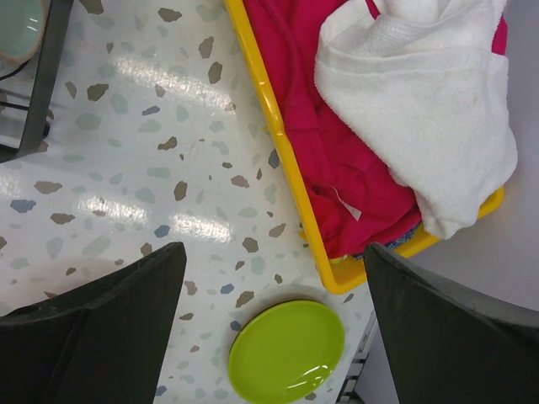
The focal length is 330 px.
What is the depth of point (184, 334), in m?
0.376
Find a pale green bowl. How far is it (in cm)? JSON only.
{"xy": [23, 17], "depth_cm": 19.7}
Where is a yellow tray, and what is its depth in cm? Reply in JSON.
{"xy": [341, 277], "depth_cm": 36.2}
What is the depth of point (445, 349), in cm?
7.8
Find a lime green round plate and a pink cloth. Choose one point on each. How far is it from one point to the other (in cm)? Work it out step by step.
Lime green round plate: pixel (287, 351), depth ≈ 41.4 cm
Pink cloth: pixel (339, 167), depth ≈ 31.5 cm
Offset across the image ≈ 22.3 cm
Depth offset = 41.4 - 31.5 = 9.9 cm
Total distance = √(offset across the image² + depth offset²) = √(22.3² + 9.9²) = 24.4 cm
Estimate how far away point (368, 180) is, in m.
0.331
